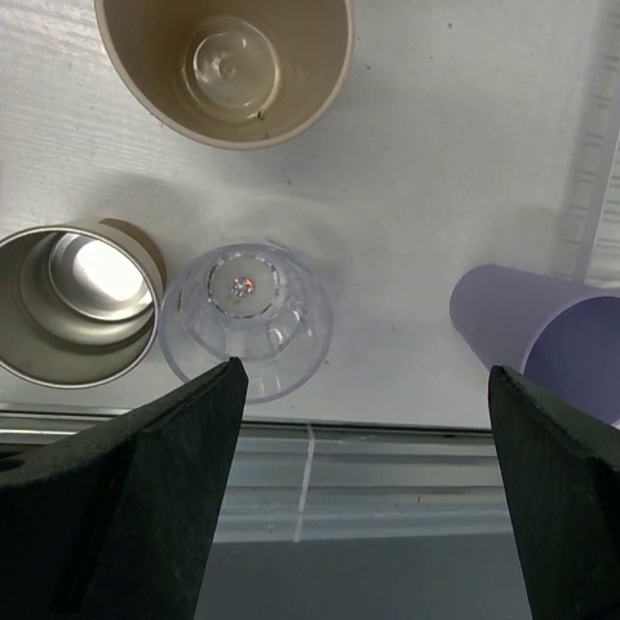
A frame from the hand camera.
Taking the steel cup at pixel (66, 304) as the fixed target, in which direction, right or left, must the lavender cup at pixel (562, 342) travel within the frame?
left

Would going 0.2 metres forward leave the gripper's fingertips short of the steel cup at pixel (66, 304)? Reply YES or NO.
NO

